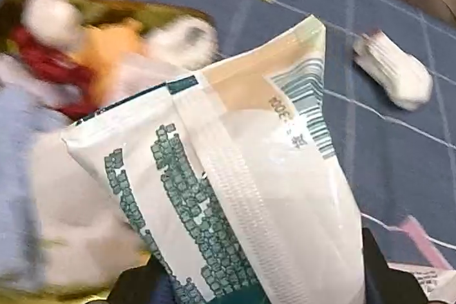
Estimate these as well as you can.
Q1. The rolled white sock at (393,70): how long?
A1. 96 mm

